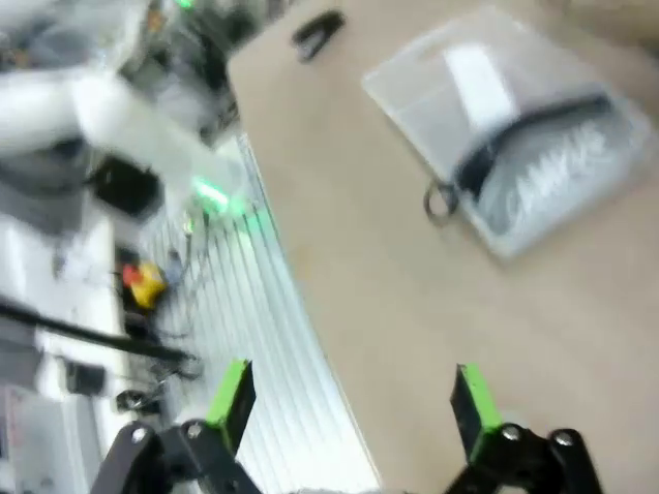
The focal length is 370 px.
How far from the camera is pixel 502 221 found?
0.327 meters

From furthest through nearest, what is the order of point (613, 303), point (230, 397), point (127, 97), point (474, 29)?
point (127, 97)
point (474, 29)
point (613, 303)
point (230, 397)

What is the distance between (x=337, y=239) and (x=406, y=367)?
18.6 cm

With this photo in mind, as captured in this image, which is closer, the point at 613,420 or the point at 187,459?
the point at 187,459

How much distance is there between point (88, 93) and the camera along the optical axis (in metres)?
0.602

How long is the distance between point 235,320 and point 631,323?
65.4cm

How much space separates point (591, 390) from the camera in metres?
0.270

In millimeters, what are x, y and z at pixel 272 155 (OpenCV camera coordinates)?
(-94, -152, 604)

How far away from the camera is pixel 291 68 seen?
0.673 m

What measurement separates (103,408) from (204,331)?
12.12 inches

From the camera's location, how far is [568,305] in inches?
12.24

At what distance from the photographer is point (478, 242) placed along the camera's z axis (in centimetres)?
38.4

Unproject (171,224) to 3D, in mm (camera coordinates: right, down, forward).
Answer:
(-427, -61, 947)

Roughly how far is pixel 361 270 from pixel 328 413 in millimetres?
253

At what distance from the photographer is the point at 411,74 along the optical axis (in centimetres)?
46.5

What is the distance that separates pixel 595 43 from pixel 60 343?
138.7 centimetres

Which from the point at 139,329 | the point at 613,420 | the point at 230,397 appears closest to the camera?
the point at 230,397

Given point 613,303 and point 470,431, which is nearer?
point 470,431

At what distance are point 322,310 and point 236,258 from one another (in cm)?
37.0

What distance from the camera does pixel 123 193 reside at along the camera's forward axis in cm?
188.0

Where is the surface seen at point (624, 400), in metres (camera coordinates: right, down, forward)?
(0.274, 0.141, 0.247)

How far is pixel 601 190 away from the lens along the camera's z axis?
32.5 cm

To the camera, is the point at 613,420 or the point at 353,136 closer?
the point at 613,420
